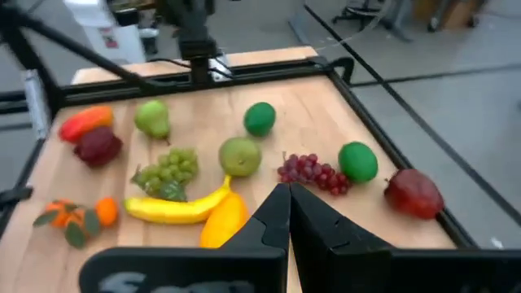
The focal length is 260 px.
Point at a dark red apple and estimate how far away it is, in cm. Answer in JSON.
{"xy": [411, 192], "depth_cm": 42.0}
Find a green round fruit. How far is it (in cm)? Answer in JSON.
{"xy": [356, 158], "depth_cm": 47.9}
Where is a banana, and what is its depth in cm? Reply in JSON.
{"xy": [152, 210], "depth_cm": 43.0}
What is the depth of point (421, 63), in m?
2.518
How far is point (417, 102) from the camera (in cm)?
209.3
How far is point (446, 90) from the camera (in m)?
2.205
